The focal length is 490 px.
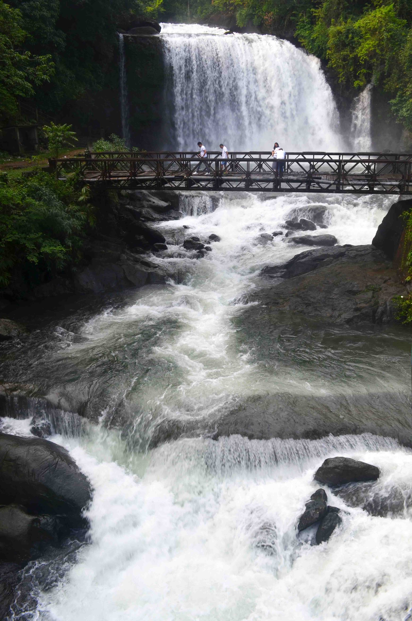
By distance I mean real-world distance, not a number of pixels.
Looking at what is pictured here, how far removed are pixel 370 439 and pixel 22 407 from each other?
861cm

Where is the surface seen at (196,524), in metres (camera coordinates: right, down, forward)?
(-0.21, 4.50, 10.24)

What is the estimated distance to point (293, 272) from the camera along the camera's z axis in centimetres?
2070

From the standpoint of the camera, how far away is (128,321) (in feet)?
56.6

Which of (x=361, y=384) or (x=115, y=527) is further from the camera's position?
(x=361, y=384)

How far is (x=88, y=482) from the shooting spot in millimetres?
10875

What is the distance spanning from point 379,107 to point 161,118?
16.1 metres

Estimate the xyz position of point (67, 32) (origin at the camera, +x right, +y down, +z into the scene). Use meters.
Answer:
(-8.79, -17.58, 30.81)

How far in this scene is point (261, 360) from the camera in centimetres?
1438

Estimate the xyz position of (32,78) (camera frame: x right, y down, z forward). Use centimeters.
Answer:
(-813, -1087, 2283)

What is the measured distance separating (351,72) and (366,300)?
2659 cm

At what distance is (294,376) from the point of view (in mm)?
13375

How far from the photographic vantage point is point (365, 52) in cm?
3453

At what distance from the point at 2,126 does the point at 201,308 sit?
15.6m

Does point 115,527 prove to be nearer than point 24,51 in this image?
Yes

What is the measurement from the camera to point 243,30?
147 feet

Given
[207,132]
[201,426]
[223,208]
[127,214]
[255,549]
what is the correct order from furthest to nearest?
[207,132] → [223,208] → [127,214] → [201,426] → [255,549]

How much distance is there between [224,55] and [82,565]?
33285 mm

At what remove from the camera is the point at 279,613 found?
8.52 meters

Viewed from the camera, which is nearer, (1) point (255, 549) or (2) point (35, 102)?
(1) point (255, 549)

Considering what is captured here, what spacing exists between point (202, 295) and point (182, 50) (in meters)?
22.2

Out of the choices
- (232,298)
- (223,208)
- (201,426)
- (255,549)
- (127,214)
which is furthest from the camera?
(223,208)

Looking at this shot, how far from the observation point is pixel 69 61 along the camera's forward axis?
3105cm
